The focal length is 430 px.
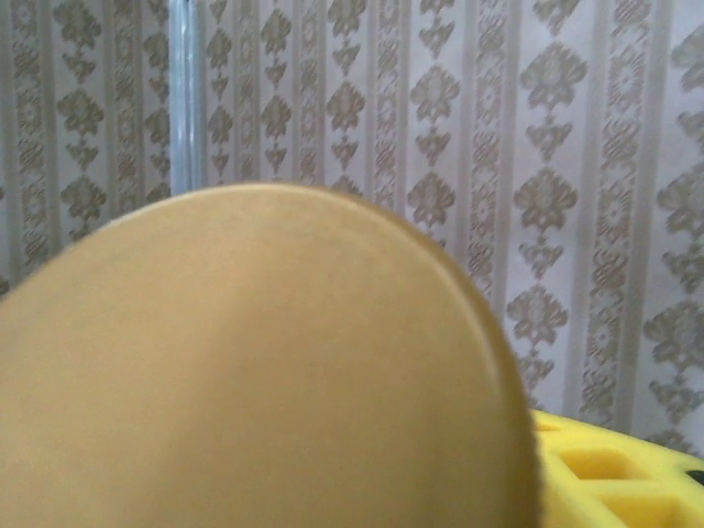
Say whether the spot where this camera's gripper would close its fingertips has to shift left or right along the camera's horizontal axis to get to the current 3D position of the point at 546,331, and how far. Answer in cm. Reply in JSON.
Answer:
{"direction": "right", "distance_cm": 22.2}

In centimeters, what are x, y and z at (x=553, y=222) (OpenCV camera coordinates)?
(22.5, -4.7, 48.5)

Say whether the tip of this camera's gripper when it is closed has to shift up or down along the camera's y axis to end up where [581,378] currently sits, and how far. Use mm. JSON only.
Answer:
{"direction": "down", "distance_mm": 95}

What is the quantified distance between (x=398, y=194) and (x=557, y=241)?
0.699 feet

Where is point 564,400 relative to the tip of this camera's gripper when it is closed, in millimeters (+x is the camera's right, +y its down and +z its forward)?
(242, 123, 401)

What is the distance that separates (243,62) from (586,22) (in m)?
0.533

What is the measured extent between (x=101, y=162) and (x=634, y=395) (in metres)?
0.826

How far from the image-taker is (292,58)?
0.678 meters

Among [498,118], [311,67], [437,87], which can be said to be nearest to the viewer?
[498,118]

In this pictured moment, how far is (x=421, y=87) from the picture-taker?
56.0 centimetres

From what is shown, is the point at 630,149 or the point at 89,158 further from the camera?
the point at 89,158

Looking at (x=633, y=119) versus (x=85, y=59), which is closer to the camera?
(x=633, y=119)

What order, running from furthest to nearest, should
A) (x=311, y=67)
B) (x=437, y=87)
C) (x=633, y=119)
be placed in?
1. (x=311, y=67)
2. (x=437, y=87)
3. (x=633, y=119)

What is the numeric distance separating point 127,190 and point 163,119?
0.503ft

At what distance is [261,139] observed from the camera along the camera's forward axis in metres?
0.732

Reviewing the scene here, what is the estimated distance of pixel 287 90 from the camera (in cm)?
68.8

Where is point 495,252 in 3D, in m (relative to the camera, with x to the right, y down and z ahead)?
(0.172, -0.014, 0.526)

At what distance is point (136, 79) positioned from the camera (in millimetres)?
746

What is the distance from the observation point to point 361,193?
62.8 centimetres

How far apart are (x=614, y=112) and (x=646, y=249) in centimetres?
14.5

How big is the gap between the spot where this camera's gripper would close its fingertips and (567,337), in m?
0.464

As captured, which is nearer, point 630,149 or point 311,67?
point 630,149

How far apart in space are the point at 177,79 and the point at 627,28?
2.348 feet

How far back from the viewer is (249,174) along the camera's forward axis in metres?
0.755

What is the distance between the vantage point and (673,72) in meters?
0.413

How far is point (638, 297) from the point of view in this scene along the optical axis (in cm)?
44.5

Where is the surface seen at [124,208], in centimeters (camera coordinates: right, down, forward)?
(-40.5, -9.7, 74.9)
